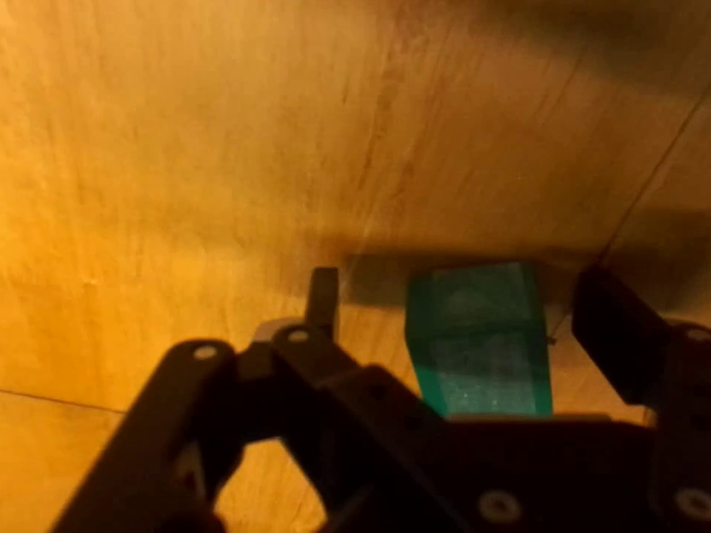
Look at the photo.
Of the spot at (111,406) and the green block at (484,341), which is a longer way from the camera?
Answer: the spot at (111,406)
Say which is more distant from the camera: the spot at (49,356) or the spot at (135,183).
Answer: the spot at (49,356)
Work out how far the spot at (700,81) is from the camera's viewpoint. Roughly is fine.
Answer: 5 in
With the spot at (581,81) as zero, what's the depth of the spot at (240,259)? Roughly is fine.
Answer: 2 in
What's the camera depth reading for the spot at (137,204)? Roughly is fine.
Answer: 7 in
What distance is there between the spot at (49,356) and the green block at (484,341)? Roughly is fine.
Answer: 7 in
